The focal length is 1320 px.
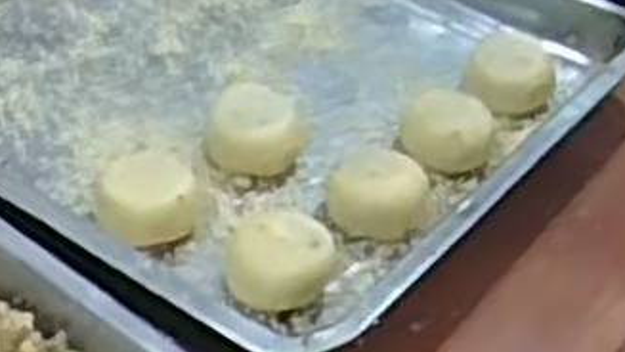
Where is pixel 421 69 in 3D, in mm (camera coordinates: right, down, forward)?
(68, -67, 836)

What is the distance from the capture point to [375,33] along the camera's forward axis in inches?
34.07

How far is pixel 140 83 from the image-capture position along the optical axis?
79.0 centimetres

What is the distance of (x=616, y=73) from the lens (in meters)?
0.78

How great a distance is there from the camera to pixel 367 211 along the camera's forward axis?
70.1 centimetres

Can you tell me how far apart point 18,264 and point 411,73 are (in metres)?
0.32

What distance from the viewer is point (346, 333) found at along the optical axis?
0.58m

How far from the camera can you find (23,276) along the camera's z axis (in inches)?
23.50

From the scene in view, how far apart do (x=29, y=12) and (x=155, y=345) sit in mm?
329

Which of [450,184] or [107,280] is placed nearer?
[107,280]

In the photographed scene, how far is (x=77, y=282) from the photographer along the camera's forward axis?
0.59 metres

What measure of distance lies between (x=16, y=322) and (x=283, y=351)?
0.390ft

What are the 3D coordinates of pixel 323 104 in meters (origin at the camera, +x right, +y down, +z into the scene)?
(0.007, -0.043, 0.797)

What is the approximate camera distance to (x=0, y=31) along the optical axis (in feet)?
2.66

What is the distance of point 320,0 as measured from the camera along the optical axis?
0.88 meters

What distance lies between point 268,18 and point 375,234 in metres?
0.22

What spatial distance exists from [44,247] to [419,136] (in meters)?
0.24

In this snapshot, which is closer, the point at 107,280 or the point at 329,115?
the point at 107,280

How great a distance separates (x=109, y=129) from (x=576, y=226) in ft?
0.88

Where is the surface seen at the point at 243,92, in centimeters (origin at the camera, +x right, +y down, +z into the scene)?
(-3.9, -4.7, 74.1)
